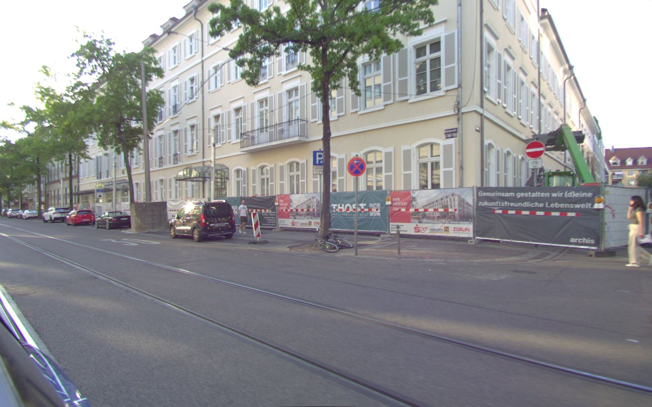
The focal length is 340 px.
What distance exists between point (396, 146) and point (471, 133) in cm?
318

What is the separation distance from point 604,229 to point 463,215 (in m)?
3.95

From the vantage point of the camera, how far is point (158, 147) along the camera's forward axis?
31.4 metres

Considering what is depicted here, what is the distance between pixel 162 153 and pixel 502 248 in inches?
1153

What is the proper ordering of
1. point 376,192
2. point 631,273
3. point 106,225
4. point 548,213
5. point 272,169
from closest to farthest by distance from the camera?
1. point 631,273
2. point 548,213
3. point 376,192
4. point 272,169
5. point 106,225

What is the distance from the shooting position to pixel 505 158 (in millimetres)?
15575

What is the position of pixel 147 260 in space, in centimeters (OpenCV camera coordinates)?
(-494, 162, 966)

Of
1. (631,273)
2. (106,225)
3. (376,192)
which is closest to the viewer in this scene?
(631,273)

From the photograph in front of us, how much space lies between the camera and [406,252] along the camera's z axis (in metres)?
10.1

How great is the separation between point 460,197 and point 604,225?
13.5 ft

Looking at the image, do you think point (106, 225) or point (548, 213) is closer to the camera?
point (548, 213)

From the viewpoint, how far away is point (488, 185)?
13587 mm

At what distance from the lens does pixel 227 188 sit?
23589mm

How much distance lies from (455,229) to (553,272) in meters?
5.11

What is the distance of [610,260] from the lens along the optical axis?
28.7 ft

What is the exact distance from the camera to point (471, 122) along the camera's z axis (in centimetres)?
1263

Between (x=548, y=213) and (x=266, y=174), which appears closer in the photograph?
(x=548, y=213)

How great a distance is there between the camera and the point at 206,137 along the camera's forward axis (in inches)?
1003

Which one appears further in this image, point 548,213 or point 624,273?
point 548,213

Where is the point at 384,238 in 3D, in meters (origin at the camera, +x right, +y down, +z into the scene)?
(2.62, 1.45, 14.04)

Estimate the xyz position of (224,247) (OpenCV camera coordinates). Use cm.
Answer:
(-368, 166, 1289)

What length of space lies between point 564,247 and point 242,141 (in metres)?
18.0

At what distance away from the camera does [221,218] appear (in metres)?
15.6
